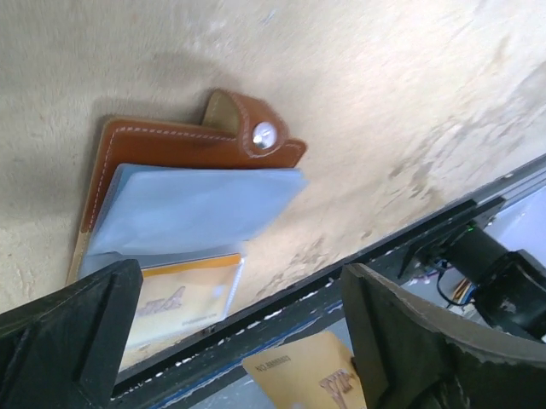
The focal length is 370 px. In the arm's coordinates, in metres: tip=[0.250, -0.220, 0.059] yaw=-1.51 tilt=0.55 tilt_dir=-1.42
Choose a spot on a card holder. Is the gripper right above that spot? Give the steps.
Card holder: pixel (217, 144)
Where the gripper would land: (199, 210)
Error right in the picture ≈ 0.013 m
Error up in the picture ≈ 0.030 m
Picture right, in the arm's axes = (cos(yaw), sin(yaw)) = (cos(-1.51), sin(-1.51)) = (0.061, -0.998)
Picture up, in the arm's axes = (-sin(yaw), cos(yaw)) = (0.998, 0.061)
Move = error right * picture right + error up * picture up = 0.013 * (0.061, -0.998) + 0.030 * (0.998, 0.061) = (0.031, -0.011) m
Target = tip + move = (0.250, -0.220) + (0.031, -0.011) = (0.281, -0.231) m
Distance to move = sqrt(0.031^2 + (-0.011)^2) = 0.033 m
Lined up (within 0.02 m)? 0.033 >= 0.02, so no
